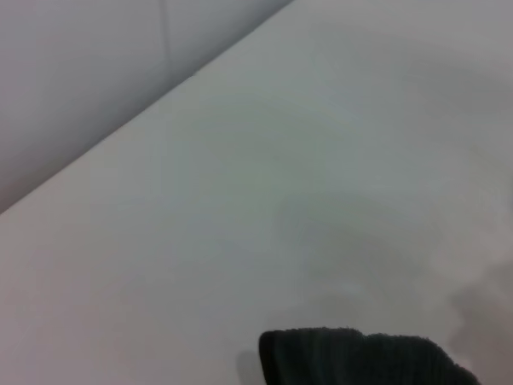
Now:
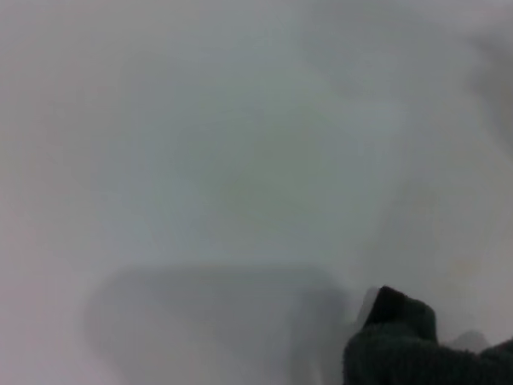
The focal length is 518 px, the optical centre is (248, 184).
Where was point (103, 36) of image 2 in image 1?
[94, 254]
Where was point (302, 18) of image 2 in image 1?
[277, 245]
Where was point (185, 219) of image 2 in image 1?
out of view
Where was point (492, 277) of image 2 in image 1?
out of view
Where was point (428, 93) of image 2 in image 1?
[392, 323]
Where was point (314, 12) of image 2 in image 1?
[287, 240]
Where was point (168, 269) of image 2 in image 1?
out of view
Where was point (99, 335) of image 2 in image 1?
out of view
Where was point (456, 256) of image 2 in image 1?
out of view
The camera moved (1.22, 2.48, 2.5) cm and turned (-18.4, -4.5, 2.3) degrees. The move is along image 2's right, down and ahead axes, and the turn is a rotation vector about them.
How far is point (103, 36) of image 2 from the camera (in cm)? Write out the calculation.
In image 1: (94, 254)
Lens distortion: small
Without the rotation = (94, 254) rotated by (18.4, 4.5, -2.3) degrees = (136, 92)
Shift in y = 92 − 36 = 56 px
Pixels from centre = 92 − 184 = -92 px
Depth = (focal length × move down − pixels from centre × move ahead) ÷ shift = (518 × 2.48 − (-92) × 2.5) ÷ 56 = (1284.64 − (-230)) ÷ 56 = 1514.64 ÷ 56 = 27.0 cm
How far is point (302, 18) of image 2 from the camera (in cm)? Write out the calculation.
In image 1: (277, 245)
Lens distortion: small
Without the rotation = (277, 245) rotated by (18.4, 4.5, -2.3) degrees = (318, 75)
Shift in y = 75 − 18 = 57 px
Pixels from centre = 75 − 184 = -109 px
Depth = (focal length × move down − pixels from centre × move ahead) ÷ shift = (518 × 2.48 − (-109) × 2.5) ÷ 57 = (1284.64 − (-272.5)) ÷ 57 = 1557.14 ÷ 57 = 27.3 cm
